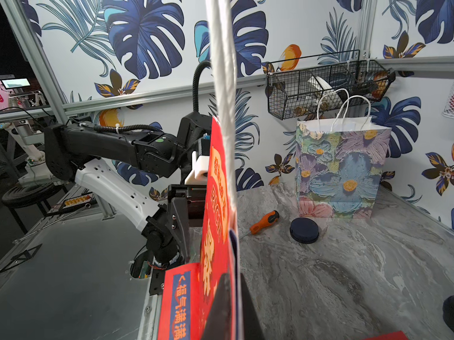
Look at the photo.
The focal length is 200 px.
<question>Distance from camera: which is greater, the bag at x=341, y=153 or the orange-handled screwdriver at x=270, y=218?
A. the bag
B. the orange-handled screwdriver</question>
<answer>B.</answer>
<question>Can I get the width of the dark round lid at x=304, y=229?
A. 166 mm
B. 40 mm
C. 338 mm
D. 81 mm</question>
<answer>D.</answer>
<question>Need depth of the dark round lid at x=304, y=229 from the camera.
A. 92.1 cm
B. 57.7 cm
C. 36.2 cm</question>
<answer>B.</answer>
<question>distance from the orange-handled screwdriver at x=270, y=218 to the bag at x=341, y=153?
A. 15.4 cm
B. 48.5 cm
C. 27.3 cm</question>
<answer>C.</answer>
